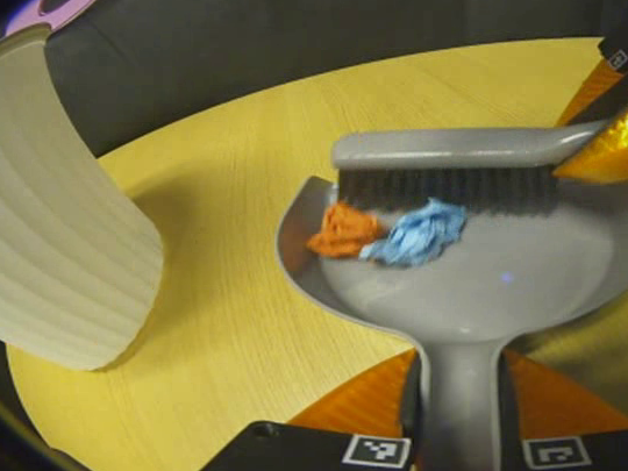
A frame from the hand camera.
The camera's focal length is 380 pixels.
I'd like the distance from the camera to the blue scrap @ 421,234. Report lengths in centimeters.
19.1 centimeters
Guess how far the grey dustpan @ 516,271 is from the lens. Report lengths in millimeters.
166 millimeters
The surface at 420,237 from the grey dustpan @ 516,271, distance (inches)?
2.2 inches
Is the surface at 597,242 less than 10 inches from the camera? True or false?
True
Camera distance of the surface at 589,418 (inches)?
2.6 inches
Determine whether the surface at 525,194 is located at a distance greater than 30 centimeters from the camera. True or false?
False
